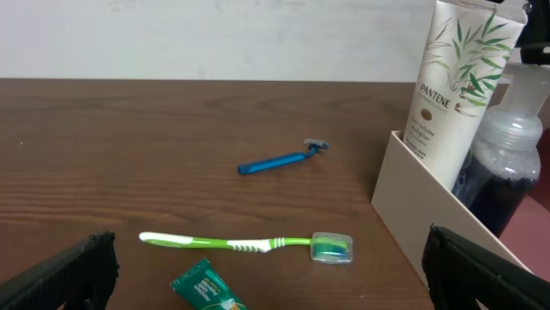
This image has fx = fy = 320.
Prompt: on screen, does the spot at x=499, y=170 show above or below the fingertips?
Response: above

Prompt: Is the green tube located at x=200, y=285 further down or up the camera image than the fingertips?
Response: down

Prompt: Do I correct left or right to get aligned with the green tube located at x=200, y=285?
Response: left

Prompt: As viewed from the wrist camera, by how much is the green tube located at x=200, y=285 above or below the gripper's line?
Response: down 14.6 cm

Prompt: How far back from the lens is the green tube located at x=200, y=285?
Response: 25.1 cm

